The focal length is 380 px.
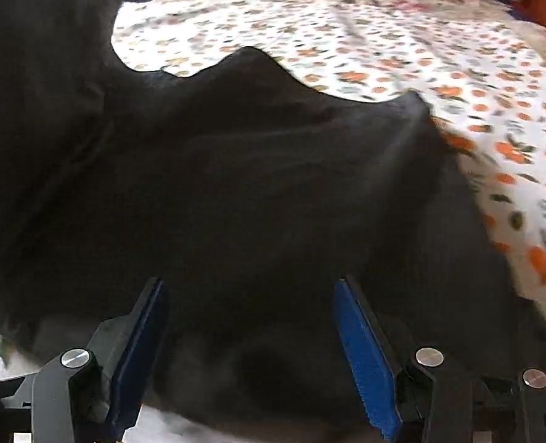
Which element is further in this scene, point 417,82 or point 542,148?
point 417,82

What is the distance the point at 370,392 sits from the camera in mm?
81

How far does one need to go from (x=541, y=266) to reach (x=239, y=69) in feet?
0.99

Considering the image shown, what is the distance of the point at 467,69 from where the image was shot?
543mm

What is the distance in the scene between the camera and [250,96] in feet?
1.03

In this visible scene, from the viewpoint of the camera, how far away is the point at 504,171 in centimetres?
31.7

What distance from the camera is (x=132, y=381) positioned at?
7.7 centimetres

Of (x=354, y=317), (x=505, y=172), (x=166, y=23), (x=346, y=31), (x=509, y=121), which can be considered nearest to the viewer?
(x=354, y=317)

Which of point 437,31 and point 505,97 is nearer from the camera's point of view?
point 505,97

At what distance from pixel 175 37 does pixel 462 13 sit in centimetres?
94.0

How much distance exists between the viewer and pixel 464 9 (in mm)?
1054

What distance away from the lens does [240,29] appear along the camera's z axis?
0.72 meters

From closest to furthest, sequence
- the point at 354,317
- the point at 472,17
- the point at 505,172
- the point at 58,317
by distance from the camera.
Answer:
the point at 354,317, the point at 58,317, the point at 505,172, the point at 472,17

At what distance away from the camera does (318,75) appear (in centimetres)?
49.3

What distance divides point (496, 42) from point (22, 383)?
89.1cm

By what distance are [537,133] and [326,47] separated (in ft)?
1.26

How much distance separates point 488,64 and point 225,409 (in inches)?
26.55

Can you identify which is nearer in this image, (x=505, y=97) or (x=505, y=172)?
(x=505, y=172)

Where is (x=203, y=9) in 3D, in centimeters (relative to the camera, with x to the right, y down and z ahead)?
(-18.1, -56.0, 87.9)

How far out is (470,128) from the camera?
37.7 cm

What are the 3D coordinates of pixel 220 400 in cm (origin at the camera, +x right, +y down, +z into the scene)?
(-1.9, 7.1, 13.6)

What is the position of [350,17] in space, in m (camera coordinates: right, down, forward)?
(0.197, -0.497, 0.822)

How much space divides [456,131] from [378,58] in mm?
264
